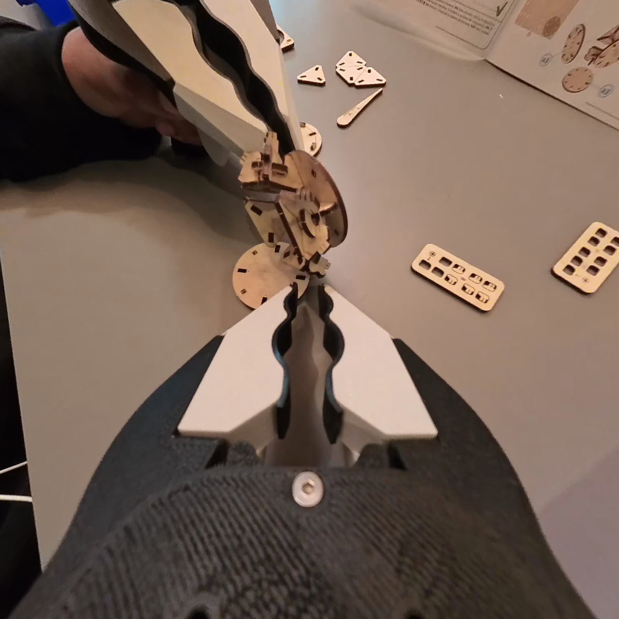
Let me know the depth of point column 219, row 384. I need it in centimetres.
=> 7.6 centimetres
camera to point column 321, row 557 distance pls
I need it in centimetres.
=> 4.2 centimetres
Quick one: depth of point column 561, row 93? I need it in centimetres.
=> 21.9 centimetres
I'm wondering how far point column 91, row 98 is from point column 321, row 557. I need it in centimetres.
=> 28.9 centimetres
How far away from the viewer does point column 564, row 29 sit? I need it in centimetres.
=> 20.5 centimetres
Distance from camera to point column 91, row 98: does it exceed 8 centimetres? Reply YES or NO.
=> YES
